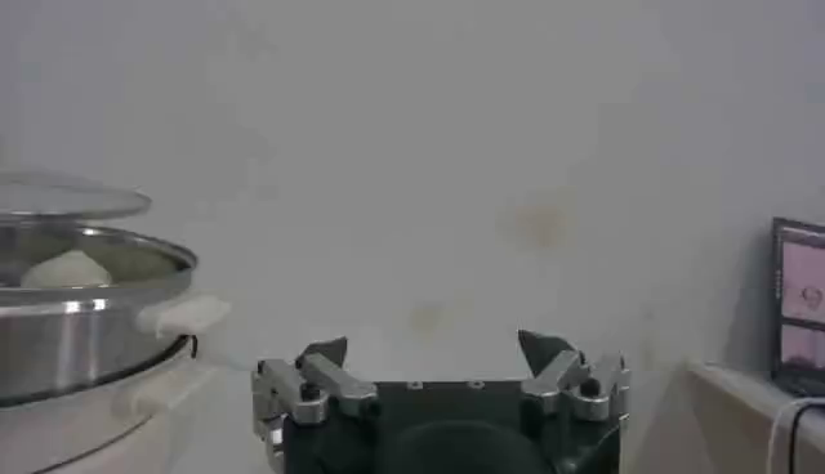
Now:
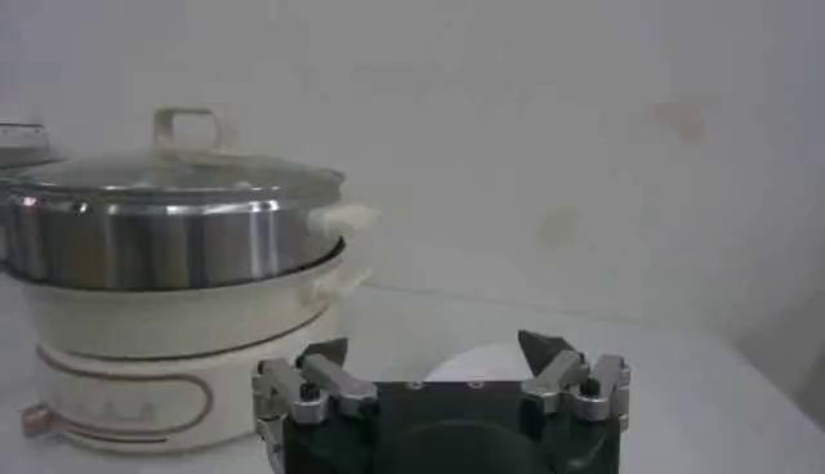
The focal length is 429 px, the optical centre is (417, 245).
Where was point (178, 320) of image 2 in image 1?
out of view
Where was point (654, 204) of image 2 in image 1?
[516, 306]
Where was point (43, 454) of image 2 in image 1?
out of view
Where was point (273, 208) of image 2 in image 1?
[99, 307]
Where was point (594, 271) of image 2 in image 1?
[461, 365]
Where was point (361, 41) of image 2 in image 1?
[252, 115]
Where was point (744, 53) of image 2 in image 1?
[589, 185]
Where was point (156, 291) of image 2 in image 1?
out of view
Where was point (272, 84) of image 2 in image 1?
[146, 139]
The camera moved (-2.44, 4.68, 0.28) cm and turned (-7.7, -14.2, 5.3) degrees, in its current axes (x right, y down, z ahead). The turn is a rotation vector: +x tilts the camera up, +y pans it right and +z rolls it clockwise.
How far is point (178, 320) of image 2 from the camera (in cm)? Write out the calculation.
Match in image 1: out of view, so can't triangulate
Estimated depth: about 31.5 cm
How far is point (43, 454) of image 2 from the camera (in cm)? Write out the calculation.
Match in image 1: out of view, so can't triangulate
Estimated depth: about 35.6 cm
